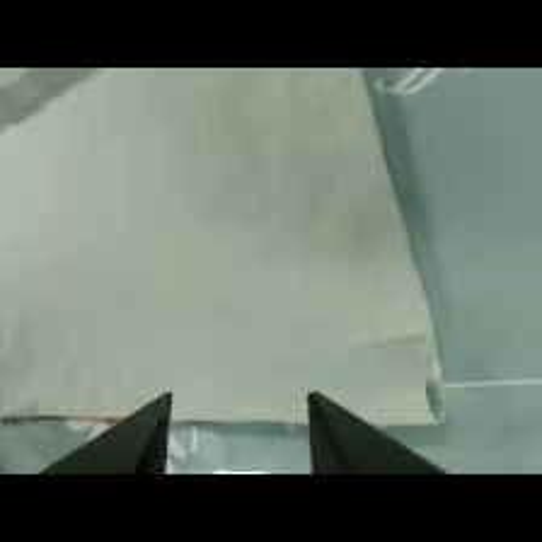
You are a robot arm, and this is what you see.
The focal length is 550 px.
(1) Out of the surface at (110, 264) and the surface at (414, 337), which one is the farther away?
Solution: The surface at (110, 264).
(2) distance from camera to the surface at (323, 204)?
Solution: 0.23m.
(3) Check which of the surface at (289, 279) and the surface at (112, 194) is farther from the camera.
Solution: The surface at (112, 194).
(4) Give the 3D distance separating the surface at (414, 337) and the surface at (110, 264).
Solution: 0.18m.
